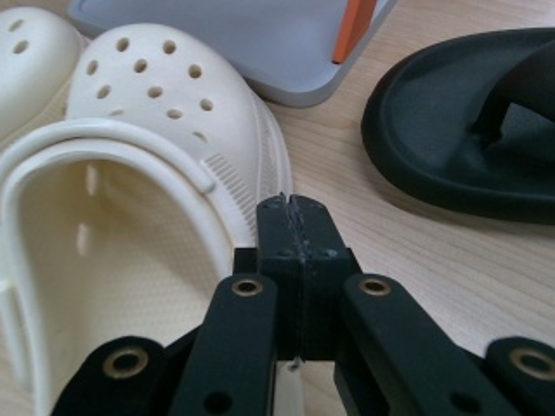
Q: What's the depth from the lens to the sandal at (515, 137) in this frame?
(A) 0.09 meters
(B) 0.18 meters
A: (B) 0.18 meters
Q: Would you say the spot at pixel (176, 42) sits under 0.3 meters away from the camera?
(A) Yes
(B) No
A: (A) Yes
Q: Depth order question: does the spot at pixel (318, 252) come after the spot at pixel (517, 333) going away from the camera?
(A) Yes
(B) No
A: (B) No
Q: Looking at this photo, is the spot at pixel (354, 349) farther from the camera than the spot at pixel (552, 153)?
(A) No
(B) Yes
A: (A) No
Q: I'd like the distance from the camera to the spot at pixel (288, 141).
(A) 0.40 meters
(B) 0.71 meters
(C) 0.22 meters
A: (C) 0.22 meters
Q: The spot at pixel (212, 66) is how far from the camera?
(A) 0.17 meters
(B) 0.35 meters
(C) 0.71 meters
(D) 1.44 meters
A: (A) 0.17 meters
